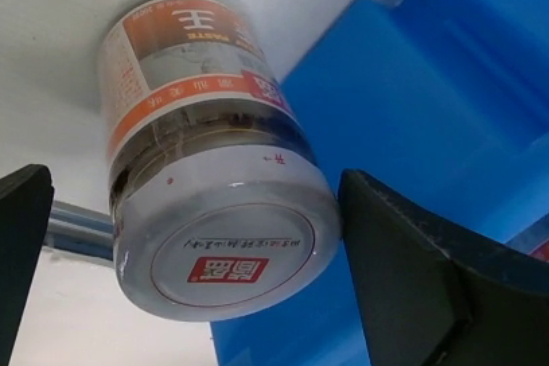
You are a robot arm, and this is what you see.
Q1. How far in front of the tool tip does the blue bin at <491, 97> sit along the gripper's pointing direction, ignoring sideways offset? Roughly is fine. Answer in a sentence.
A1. The blue bin at <491, 97> lies ahead of the gripper tips, along the gripper axis, by 2 cm.

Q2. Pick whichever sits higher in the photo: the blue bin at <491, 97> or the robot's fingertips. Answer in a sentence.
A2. The blue bin at <491, 97> is higher in the photo.

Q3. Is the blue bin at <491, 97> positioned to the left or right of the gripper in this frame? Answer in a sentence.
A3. With the gripper as reference, the blue bin at <491, 97> sits to the right.

